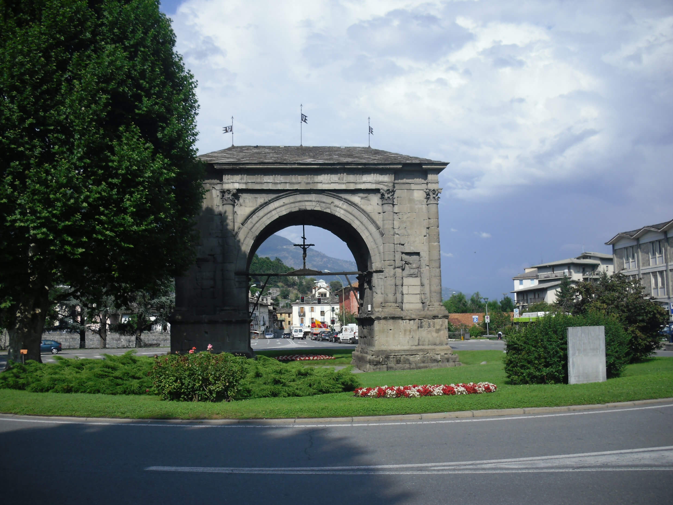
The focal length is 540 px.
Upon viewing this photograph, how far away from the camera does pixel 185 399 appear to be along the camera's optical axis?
13892mm

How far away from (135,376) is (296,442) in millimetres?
8923

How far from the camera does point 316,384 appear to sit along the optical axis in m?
15.3

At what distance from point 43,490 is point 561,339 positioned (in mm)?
14131

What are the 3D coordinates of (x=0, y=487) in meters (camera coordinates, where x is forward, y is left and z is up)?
(6.56, 4.10, -2.86)

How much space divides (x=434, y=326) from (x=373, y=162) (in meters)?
8.12

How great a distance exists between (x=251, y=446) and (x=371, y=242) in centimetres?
1713

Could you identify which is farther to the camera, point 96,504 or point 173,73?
point 173,73

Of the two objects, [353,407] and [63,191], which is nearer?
[353,407]

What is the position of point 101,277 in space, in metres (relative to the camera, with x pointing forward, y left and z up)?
(19.33, 8.41, -0.88)

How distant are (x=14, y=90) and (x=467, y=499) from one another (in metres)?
17.0

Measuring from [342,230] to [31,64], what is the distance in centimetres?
1661

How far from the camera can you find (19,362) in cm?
1801

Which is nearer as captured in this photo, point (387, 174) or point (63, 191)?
point (63, 191)

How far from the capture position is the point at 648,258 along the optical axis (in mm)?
55518

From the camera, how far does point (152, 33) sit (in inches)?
747

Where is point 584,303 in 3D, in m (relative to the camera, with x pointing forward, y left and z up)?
(24.60, -11.27, -2.34)

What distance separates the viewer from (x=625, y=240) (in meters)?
59.1

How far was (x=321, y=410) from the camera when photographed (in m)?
11.8

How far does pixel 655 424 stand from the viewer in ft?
32.4

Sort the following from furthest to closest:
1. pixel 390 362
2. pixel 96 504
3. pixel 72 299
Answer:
pixel 72 299 > pixel 390 362 > pixel 96 504

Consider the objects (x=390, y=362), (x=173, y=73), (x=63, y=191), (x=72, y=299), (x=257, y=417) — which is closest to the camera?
(x=257, y=417)

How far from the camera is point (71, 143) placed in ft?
55.8
